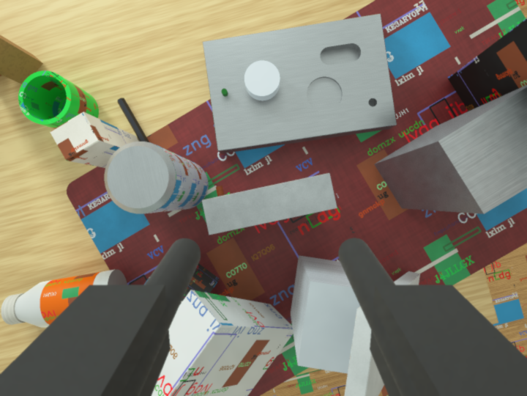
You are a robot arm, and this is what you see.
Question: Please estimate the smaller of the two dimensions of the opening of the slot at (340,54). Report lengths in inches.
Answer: 0.7 in

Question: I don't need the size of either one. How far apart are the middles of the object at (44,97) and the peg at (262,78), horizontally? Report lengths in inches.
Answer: 8.2 in

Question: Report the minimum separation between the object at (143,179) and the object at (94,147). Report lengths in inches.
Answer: 1.0 in

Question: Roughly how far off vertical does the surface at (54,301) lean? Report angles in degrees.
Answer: 76°

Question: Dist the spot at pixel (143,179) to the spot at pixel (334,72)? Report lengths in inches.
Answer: 8.9 in

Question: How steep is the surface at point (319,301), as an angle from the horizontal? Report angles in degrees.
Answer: 0°

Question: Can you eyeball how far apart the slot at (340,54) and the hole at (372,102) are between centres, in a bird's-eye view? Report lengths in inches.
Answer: 2.3 in

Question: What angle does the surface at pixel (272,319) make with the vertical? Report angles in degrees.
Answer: 0°

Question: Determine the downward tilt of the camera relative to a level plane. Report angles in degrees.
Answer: 88°

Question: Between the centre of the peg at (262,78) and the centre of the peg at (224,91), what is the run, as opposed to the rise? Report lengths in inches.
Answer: 1.6 in

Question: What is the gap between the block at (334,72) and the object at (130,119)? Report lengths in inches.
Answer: 2.9 in

